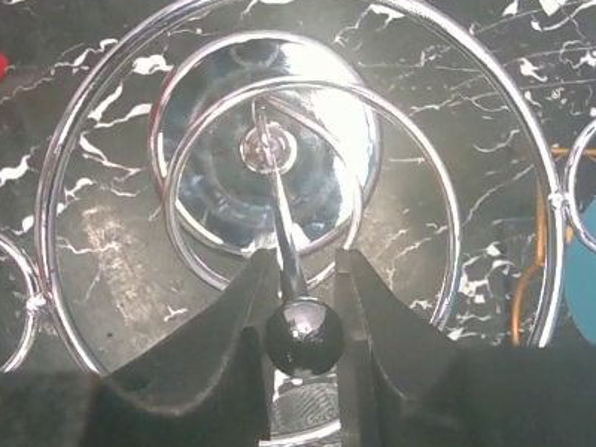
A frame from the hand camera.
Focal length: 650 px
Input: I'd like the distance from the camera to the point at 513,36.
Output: 16.6 inches.
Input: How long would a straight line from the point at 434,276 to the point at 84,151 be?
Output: 9.6 inches.
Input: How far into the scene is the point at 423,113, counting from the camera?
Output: 16.7 inches.
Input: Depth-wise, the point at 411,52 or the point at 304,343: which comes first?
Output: The point at 304,343.
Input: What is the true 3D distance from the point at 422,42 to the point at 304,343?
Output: 13.6 inches.
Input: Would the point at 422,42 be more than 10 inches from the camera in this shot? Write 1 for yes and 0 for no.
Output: 1
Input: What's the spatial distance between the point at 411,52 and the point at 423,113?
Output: 1.6 inches.
